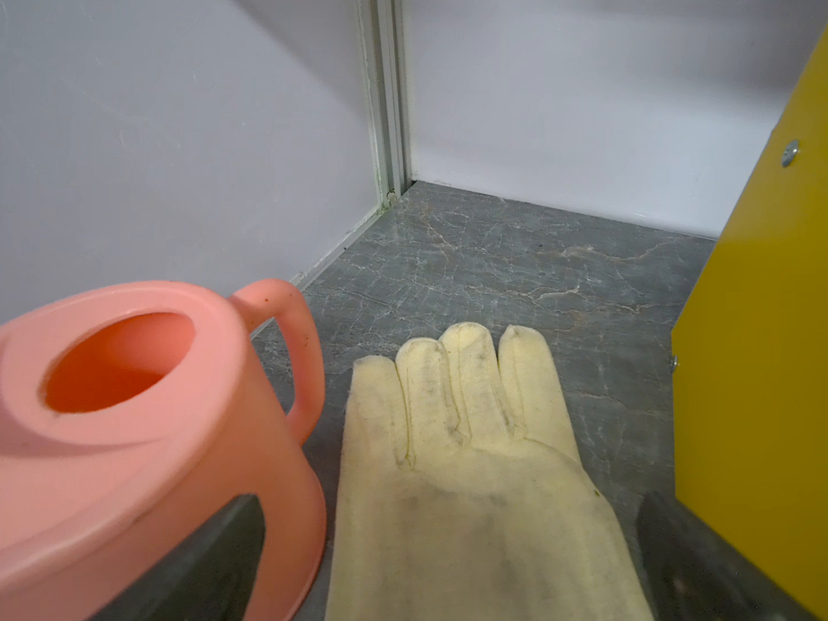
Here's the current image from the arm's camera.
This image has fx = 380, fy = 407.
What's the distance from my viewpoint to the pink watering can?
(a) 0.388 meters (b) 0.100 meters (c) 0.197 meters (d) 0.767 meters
(b) 0.100 meters
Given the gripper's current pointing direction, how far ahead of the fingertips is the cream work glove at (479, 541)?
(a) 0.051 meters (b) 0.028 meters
(a) 0.051 meters
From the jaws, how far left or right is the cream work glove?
0.019 meters right
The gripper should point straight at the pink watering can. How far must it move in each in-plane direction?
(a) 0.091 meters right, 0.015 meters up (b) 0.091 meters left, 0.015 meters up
(b) 0.091 meters left, 0.015 meters up
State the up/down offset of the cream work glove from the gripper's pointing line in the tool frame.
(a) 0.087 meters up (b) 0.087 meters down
(b) 0.087 meters down
